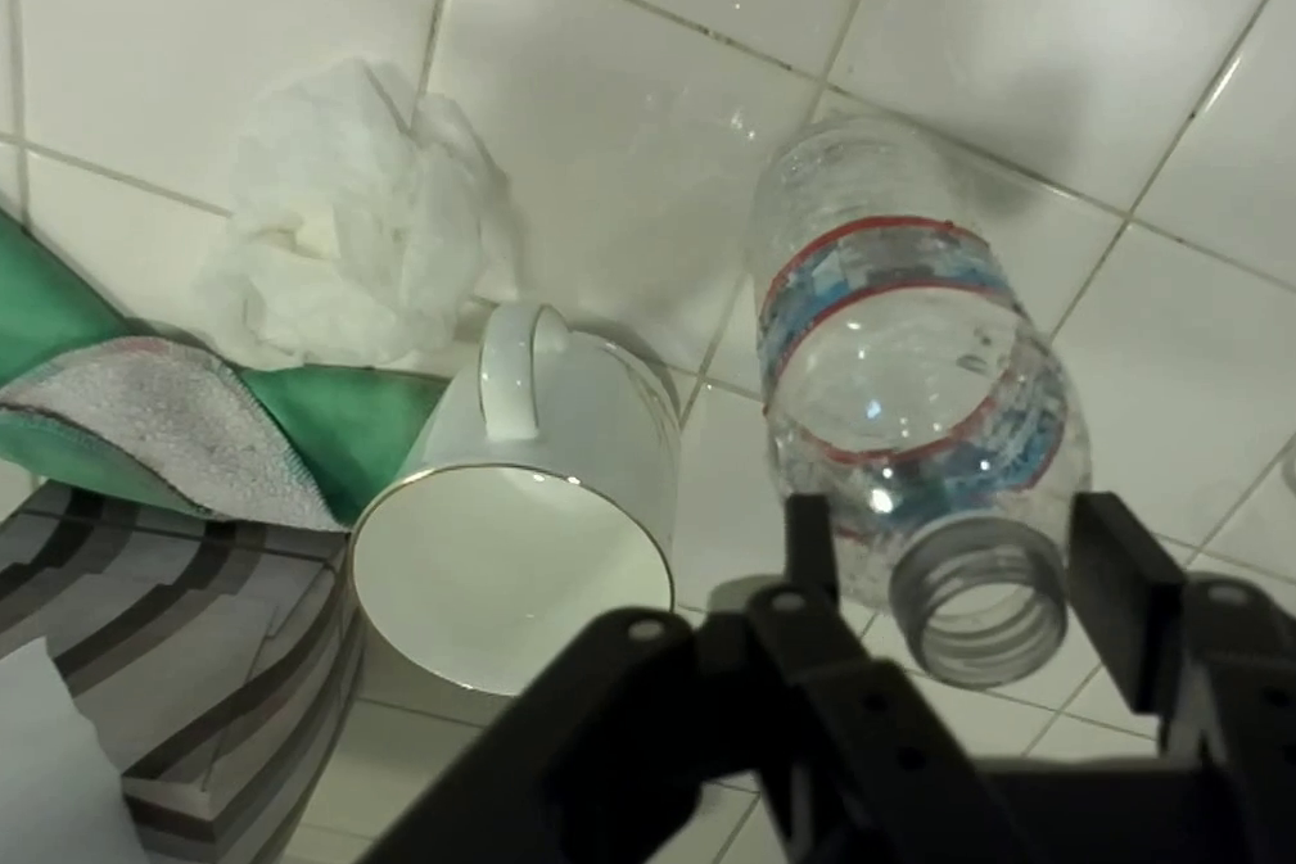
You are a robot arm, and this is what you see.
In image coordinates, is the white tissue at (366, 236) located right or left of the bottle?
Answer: left
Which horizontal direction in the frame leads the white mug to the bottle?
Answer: right
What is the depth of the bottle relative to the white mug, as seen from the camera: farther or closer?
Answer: closer
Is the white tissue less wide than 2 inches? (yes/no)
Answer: no
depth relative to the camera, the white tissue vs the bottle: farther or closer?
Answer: farther
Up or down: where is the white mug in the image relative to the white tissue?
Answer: down
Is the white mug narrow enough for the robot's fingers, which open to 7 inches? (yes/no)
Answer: yes
